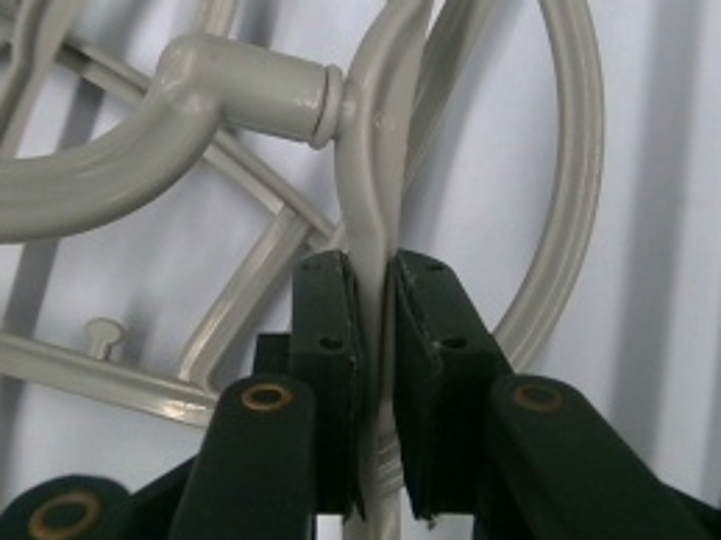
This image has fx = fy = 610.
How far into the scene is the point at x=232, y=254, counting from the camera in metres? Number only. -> 0.163
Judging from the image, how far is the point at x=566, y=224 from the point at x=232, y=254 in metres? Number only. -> 0.085
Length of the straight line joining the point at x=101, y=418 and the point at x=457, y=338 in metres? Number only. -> 0.121
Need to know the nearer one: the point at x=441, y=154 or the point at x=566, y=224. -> point at x=566, y=224
